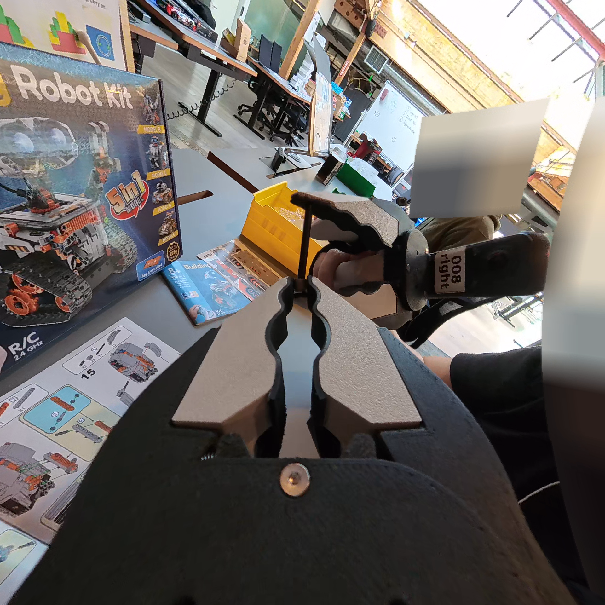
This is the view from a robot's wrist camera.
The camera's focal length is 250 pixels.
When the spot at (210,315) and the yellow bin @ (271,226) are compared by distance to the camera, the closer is the spot at (210,315).
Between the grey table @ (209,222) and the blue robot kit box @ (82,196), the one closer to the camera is the blue robot kit box.
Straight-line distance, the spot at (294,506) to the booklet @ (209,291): 41.5 cm.
